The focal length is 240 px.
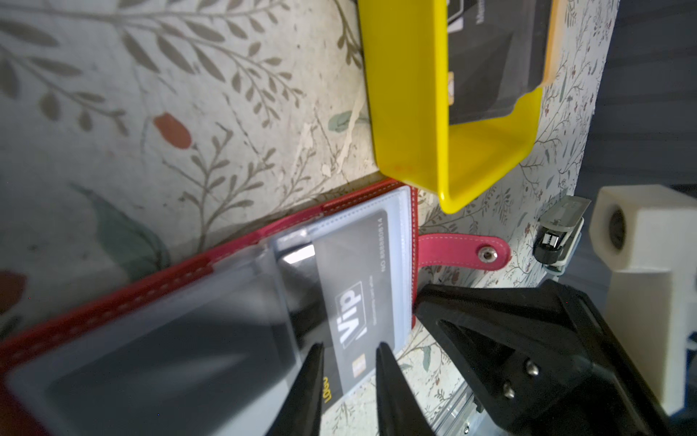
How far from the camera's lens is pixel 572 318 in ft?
0.444

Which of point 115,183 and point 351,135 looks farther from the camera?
point 351,135

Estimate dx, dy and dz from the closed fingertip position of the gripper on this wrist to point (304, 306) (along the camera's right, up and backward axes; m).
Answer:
(-0.017, 0.019, -0.001)

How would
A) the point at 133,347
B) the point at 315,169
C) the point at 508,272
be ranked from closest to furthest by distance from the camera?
the point at 133,347 < the point at 315,169 < the point at 508,272

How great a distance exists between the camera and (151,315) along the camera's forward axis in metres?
0.063

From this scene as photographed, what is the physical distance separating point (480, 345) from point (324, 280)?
0.128m

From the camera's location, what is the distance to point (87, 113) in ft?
0.185

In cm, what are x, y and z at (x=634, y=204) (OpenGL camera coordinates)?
(11.9, 0.5, -10.1)

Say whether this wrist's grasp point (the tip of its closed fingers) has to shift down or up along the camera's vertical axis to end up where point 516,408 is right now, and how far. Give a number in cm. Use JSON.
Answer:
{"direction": "down", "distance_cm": 4.7}

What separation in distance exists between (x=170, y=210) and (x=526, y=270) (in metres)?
0.431

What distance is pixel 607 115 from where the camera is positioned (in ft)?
1.440

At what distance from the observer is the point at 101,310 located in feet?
0.200

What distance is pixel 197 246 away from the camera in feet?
0.252

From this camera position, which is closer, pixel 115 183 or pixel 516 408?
pixel 115 183

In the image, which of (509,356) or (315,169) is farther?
(509,356)

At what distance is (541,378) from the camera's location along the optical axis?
12.5 cm

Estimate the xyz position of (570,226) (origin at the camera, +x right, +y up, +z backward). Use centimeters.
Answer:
(28.7, -1.0, -31.5)

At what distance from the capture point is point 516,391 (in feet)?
0.440

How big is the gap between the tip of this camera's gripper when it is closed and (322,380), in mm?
12

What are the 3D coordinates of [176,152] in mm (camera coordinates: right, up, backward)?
(-48, 17, -68)

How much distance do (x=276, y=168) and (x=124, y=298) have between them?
5.4 cm

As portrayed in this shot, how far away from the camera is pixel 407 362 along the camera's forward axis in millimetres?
183

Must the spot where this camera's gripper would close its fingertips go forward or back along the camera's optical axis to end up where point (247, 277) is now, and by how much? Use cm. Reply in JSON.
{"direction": "back", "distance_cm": 1.7}

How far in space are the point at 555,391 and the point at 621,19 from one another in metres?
0.588

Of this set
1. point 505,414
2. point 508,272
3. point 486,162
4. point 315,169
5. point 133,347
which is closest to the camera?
point 133,347
